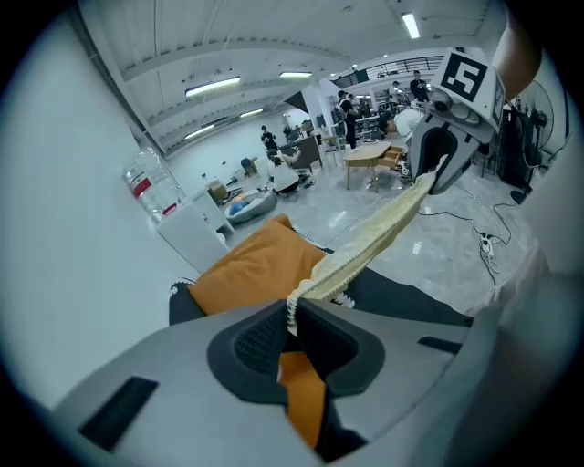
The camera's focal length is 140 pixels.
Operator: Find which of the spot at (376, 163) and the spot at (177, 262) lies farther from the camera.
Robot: The spot at (376, 163).
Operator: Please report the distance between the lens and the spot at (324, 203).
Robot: 1.85 metres.
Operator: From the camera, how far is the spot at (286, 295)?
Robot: 0.49 metres.
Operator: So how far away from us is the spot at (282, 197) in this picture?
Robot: 2.51 metres.
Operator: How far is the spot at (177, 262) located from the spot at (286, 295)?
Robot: 0.73 metres.
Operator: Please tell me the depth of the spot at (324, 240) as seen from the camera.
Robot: 1.34 metres.
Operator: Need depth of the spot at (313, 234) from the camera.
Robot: 1.46 metres.
